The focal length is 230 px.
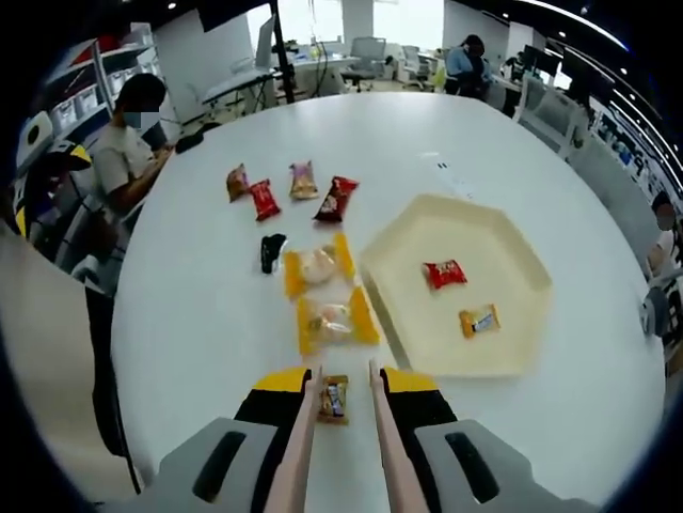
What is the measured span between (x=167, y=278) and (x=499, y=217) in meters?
0.440

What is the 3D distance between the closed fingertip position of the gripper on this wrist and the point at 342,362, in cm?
6.3

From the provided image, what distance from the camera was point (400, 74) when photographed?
10.378 feet

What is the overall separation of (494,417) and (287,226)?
1.017 feet

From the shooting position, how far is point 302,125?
1.447 feet

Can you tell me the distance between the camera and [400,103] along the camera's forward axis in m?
0.528

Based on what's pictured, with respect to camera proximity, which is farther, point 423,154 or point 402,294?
point 423,154

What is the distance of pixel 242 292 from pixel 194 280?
0.077 m

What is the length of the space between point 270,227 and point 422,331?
210 mm

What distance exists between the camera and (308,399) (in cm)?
7.4

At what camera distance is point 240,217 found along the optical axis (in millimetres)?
283

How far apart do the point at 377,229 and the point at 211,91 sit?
0.881m

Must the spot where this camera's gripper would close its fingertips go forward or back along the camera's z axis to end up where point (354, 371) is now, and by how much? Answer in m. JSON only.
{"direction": "forward", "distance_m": 0.050}

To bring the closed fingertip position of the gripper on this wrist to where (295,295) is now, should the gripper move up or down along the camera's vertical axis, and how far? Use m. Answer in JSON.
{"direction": "up", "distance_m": 0.025}

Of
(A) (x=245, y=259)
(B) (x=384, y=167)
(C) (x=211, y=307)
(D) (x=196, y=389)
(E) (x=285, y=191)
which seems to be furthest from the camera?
(B) (x=384, y=167)

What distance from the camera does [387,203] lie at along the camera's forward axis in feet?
0.927

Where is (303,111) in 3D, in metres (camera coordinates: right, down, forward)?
(-0.113, -0.410, 0.499)

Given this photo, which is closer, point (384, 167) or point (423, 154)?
point (384, 167)

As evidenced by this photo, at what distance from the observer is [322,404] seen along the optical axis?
15.9 centimetres

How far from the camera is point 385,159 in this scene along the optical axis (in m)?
0.341

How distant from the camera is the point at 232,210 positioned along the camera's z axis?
0.293 m

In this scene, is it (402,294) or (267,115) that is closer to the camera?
(402,294)

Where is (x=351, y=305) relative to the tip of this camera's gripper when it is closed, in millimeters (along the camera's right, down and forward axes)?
(-6, -20, 65)

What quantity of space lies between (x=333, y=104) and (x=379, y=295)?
1.896ft

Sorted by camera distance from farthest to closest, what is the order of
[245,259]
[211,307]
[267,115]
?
[267,115], [245,259], [211,307]

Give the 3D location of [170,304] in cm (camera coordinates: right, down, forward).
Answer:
(-21.7, 4.9, 21.5)

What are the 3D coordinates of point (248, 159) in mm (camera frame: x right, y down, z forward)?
(-186, -200, 370)
